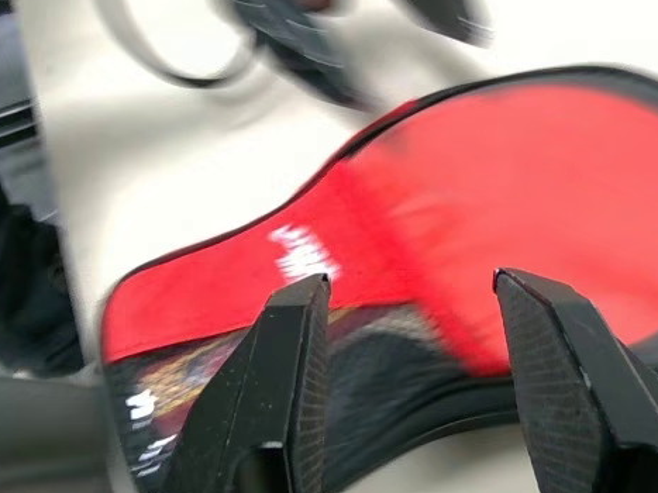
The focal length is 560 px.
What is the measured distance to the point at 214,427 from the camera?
0.06 metres

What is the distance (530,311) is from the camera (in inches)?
3.25

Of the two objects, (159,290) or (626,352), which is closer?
(626,352)

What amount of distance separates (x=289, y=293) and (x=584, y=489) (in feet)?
0.16

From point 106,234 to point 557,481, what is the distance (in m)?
0.25

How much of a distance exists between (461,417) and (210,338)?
0.09 m

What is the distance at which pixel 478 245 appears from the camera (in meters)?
0.21

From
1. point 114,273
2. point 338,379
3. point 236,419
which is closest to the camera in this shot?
point 236,419

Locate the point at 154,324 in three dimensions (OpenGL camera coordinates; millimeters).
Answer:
(-66, -30, -214)

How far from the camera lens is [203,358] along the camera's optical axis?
201 mm

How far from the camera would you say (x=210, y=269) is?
226 millimetres

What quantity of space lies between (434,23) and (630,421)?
187 mm

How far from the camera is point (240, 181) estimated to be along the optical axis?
281 millimetres

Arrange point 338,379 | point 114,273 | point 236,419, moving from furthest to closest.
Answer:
point 114,273 → point 338,379 → point 236,419

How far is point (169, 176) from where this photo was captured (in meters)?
0.29

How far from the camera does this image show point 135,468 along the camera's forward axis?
0.18 meters

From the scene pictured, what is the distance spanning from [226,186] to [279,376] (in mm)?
221

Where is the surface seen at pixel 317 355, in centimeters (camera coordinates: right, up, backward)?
(-0.1, -1.6, -8.1)

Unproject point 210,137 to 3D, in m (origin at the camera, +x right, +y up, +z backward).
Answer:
(-0.063, 0.059, -0.304)

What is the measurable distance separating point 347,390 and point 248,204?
0.12 m

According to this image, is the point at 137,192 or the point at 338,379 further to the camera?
the point at 137,192

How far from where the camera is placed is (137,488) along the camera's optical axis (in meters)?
0.18

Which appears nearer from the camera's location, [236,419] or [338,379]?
[236,419]
